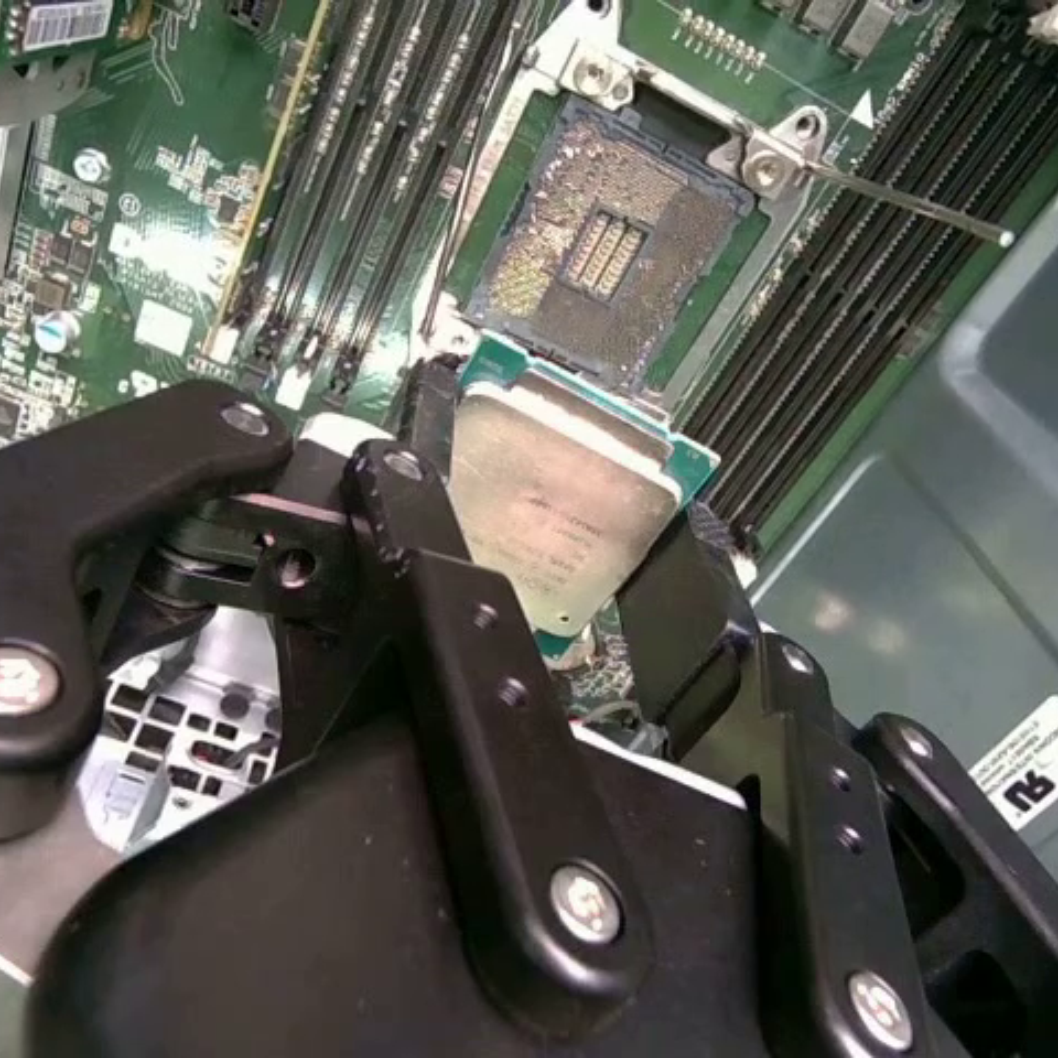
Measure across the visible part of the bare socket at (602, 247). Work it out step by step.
True size ≈ 4.7 cm
Edge pixels: (522, 208), (690, 290)
Size in pixels = √((690 − 522)² + (290 − 208)²) = 187 px
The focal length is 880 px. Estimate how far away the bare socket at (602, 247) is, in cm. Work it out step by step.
Distance from the camera = focal length × true size / size in pixels = 880 × 4.7 / 187 = 22.1 cm
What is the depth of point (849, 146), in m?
0.204
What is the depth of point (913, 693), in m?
0.194
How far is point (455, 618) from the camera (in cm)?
8.5
